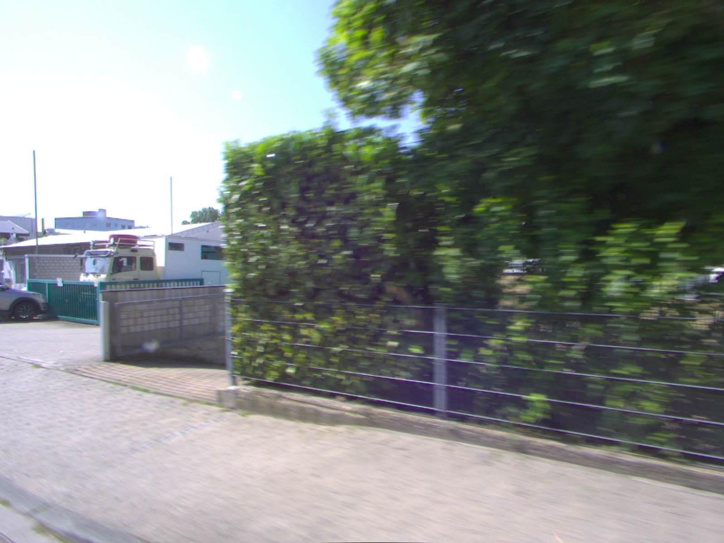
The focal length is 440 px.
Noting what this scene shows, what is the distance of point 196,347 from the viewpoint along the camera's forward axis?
938cm

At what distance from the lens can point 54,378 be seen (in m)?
6.62

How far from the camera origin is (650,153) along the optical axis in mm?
2862

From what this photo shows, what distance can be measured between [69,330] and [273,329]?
12.4 meters

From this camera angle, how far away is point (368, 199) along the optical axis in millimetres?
3727

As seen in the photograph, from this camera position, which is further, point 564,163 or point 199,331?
point 199,331

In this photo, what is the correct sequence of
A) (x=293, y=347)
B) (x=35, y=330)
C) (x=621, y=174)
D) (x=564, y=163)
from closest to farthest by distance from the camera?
(x=621, y=174) < (x=564, y=163) < (x=293, y=347) < (x=35, y=330)

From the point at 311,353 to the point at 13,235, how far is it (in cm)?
5314

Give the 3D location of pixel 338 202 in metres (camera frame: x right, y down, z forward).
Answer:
(-0.20, -0.59, 3.97)

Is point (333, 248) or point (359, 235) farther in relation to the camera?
point (333, 248)

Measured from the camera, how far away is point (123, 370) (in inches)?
287

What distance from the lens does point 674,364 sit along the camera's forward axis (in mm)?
2714

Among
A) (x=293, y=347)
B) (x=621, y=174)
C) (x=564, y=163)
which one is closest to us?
(x=621, y=174)

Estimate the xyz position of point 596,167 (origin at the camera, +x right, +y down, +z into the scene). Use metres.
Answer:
(1.66, -0.70, 3.10)

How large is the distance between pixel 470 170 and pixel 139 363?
7297 mm

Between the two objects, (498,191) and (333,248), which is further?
(333,248)

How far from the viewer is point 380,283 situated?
4.01 m

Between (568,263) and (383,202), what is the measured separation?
1.48 metres

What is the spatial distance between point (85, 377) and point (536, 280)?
6.49 m

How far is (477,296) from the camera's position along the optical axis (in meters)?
3.53

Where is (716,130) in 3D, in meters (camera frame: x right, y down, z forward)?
(2.14, -0.82, 2.64)

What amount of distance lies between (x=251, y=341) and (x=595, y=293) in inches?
129

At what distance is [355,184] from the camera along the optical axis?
4155 millimetres
